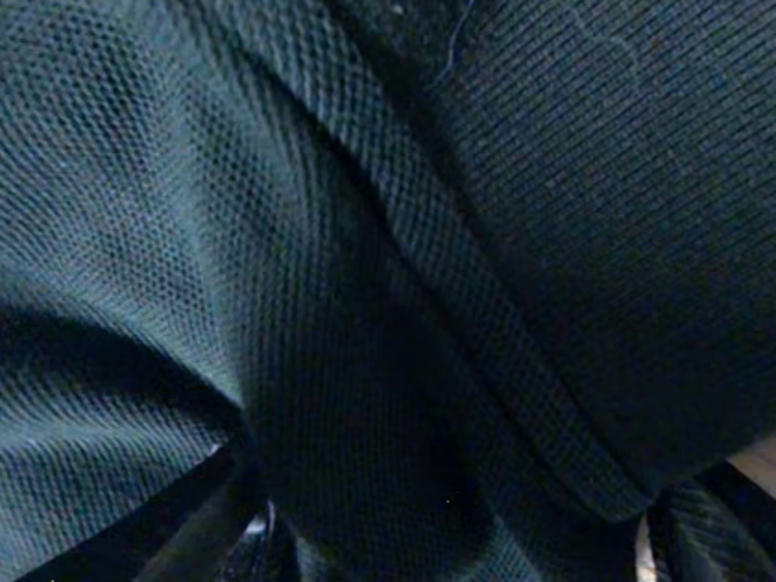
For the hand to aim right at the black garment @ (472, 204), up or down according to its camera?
up
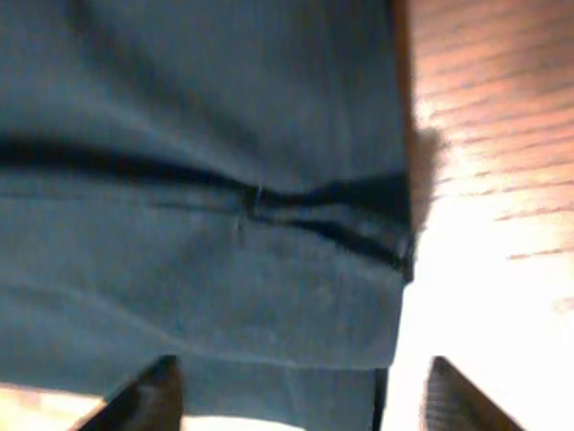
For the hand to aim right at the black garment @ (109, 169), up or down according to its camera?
up
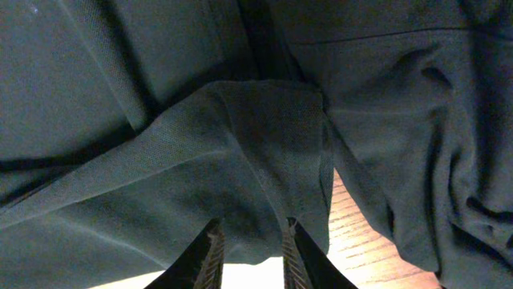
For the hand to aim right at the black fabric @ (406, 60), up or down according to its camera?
up
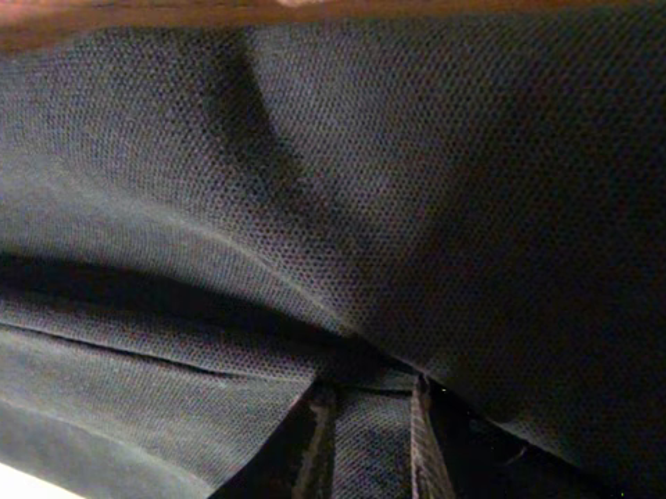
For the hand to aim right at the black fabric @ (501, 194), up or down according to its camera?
up
